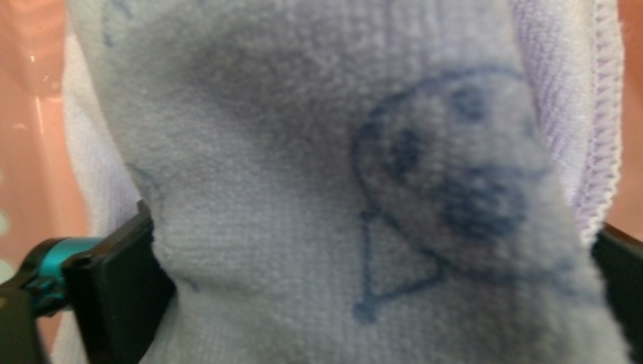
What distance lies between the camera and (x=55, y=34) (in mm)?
130

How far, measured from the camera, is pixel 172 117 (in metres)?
0.062

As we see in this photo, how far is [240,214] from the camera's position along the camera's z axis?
2.45 inches

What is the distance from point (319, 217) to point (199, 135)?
2.7cm

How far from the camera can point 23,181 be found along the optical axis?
12.7cm

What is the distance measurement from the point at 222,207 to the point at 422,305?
0.132ft

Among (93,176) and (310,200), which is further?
(93,176)

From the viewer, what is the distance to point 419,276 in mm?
54

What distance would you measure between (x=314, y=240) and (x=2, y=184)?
13.8cm

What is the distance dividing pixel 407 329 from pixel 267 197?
0.109 ft

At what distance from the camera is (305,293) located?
0.059m

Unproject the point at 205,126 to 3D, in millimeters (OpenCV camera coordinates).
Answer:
(-22, -10, 61)

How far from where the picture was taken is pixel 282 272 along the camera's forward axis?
5.9cm

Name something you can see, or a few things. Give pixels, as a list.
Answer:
- cloth (319,188)

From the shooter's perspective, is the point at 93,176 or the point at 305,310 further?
the point at 93,176

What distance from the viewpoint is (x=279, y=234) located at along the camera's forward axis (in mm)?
61

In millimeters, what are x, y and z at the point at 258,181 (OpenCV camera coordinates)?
(-12, 0, 61)
